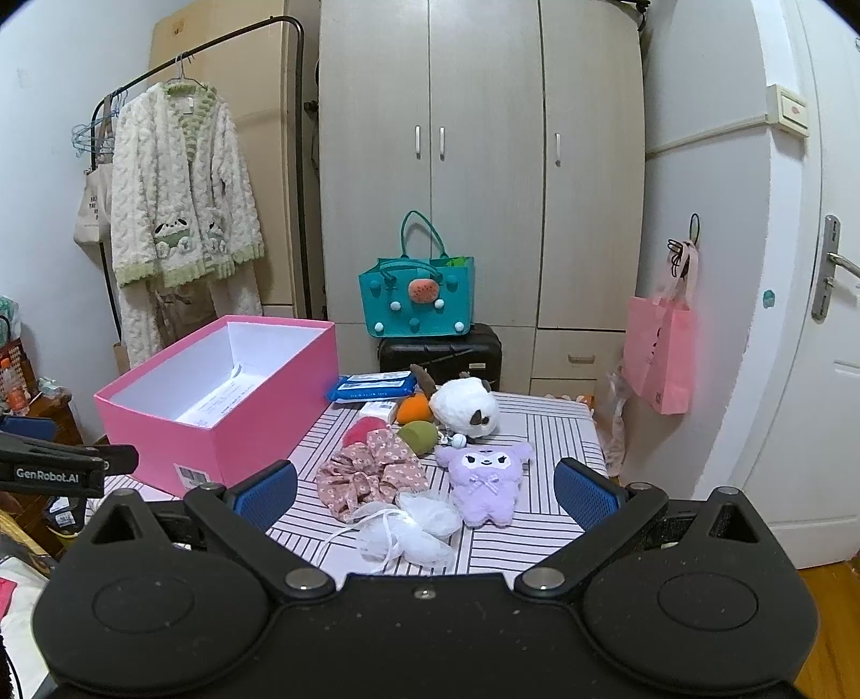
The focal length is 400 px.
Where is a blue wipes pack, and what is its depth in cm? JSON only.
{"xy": [370, 387], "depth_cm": 51.8}
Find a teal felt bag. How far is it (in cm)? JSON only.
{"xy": [417, 295], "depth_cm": 102.7}
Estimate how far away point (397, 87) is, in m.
0.969
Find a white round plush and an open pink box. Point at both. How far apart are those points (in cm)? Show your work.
White round plush: pixel (466, 406), depth ≈ 44.6 cm
Open pink box: pixel (161, 424), depth ≈ 30.7 cm
Gap in the image plane ≈ 28.7 cm
Depth gap = 44.6 - 30.7 = 13.9 cm
Distance = √(gap in the image plane² + depth gap²) = √(28.7² + 13.9²) = 31.9 cm
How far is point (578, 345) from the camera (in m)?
1.288
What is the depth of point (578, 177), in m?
1.051
